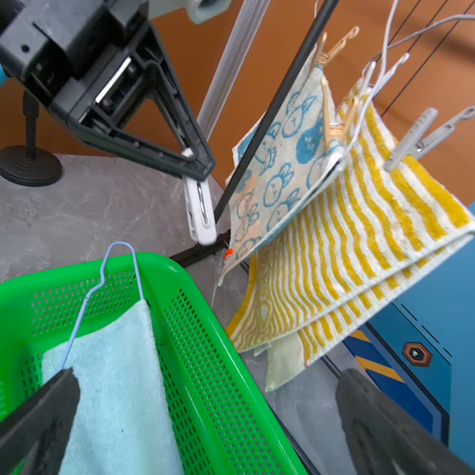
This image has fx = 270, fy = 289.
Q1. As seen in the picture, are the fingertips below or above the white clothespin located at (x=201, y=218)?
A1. Below

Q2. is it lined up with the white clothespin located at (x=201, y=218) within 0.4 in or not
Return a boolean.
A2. False

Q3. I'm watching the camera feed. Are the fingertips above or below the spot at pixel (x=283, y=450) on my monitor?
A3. Above

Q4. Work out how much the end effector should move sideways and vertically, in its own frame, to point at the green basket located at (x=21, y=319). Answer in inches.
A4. Left by 8.6 in, down by 5.3 in

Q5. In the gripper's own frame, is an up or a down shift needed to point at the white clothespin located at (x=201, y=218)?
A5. Up

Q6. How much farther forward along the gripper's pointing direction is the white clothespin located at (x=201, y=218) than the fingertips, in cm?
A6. About 9.0 cm

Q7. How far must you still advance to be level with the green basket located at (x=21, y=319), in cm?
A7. About 17.0 cm

